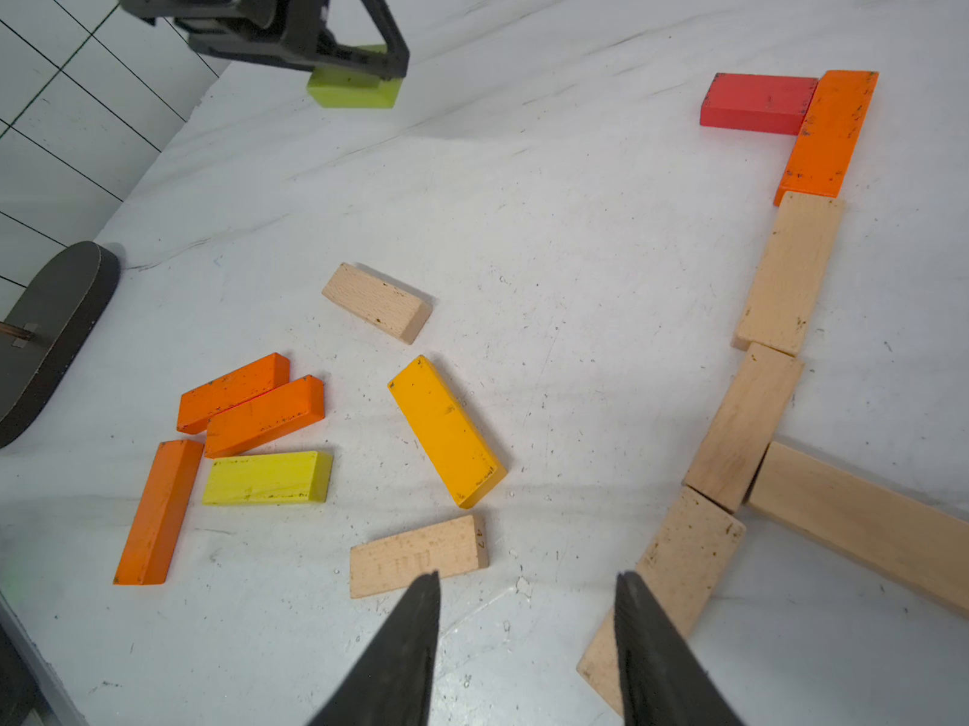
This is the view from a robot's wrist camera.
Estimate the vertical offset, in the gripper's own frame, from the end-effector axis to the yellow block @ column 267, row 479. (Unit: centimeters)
9.0 cm down
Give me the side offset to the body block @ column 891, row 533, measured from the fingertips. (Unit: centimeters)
14.3 cm to the right
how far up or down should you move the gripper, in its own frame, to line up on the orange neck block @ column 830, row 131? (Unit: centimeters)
9.5 cm up
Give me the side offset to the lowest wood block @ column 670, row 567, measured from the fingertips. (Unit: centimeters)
6.1 cm to the right
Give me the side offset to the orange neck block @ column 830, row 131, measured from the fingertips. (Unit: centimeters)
17.3 cm to the right
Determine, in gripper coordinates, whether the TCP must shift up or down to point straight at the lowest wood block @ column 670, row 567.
down
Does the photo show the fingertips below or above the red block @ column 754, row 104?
below
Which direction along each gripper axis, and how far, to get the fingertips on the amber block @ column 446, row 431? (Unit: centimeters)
4.8 cm to the left; 4.9 cm down; 13.0 cm forward
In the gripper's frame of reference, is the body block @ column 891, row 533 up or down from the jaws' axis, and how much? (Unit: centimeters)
4.0 cm down
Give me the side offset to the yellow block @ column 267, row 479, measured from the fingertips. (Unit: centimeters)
16.7 cm to the left
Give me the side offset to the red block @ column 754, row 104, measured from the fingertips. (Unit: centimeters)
14.2 cm to the right
